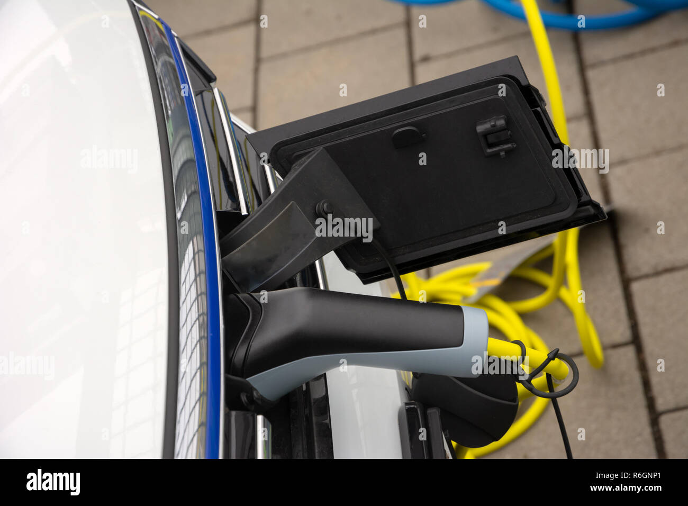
For my lab report, what is the width of the plastic latch (inches)? Return JSON. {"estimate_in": 0.8}
Tell me how long the black plastic cover is, end to end. Report lengths in inches. Return JSON. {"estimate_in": 8.3}
